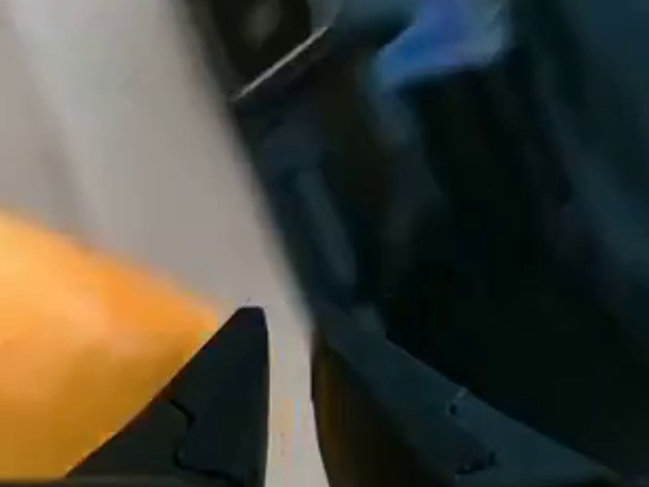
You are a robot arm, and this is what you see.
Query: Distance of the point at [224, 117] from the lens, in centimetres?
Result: About 18.0 centimetres from the camera.
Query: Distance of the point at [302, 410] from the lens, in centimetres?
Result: About 17.5 centimetres from the camera.
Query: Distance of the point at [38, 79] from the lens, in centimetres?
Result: About 15.5 centimetres from the camera.
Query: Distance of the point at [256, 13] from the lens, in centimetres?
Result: About 15.9 centimetres from the camera.
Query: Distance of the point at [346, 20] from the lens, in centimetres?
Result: About 14.1 centimetres from the camera.
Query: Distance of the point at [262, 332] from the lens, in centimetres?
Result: About 9.7 centimetres from the camera.
